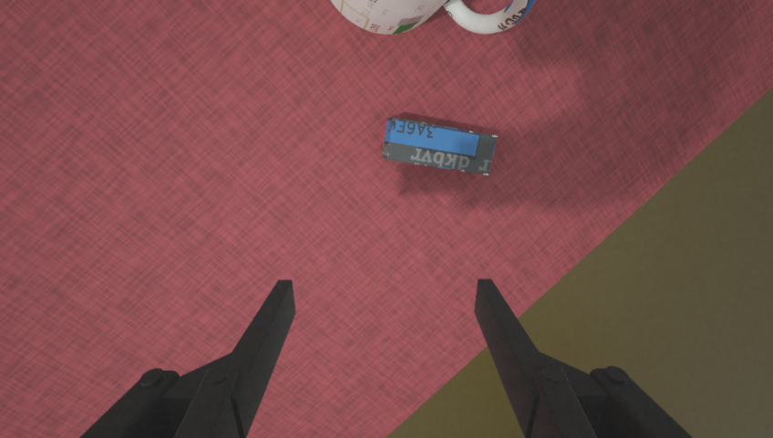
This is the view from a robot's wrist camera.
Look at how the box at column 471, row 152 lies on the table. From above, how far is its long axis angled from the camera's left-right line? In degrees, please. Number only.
9
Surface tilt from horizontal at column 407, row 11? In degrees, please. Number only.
89
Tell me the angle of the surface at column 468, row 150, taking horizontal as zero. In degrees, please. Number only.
0
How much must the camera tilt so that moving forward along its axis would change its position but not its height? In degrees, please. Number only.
72
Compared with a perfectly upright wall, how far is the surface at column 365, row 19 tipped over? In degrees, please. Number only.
1
